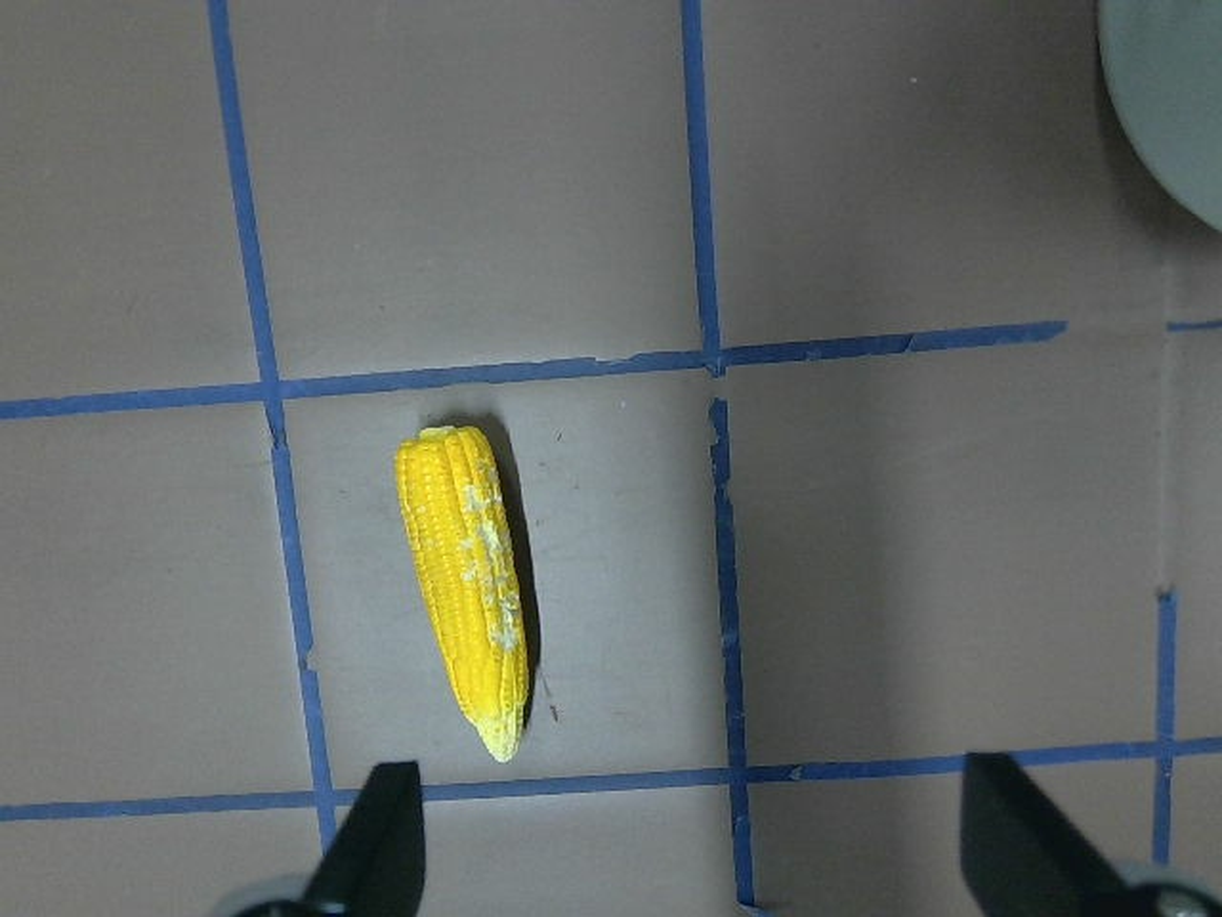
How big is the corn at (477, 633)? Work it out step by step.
Physical span ≈ 18.4 cm
Opposite edges: (436, 428), (503, 760)
Apparent span = sqrt((503 - 436)^2 + (760 - 428)^2) = 339 px
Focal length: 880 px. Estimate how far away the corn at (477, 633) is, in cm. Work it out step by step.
Depth = focal length * physical span / apparent span = 880 * 18.4 / 339 = 47.8 cm
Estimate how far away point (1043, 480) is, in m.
0.47
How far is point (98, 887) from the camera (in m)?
0.53
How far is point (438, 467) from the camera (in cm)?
43.5
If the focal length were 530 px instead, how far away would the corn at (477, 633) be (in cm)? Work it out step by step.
Depth = focal length * physical span / apparent span = 530 * 18.4 / 339 = 28.8 cm
